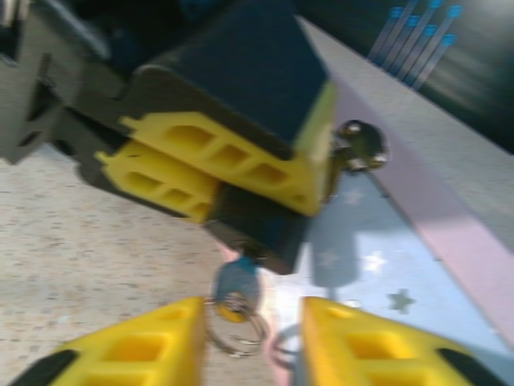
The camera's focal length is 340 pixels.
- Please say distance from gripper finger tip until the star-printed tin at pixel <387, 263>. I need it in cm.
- about 4.6 cm
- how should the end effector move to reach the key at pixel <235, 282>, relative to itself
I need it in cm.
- left: 0.5 cm; up: 0.4 cm; forward: 0.8 cm
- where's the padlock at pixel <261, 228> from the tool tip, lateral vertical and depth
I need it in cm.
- right: 0.2 cm; up: 1.9 cm; forward: 1.3 cm
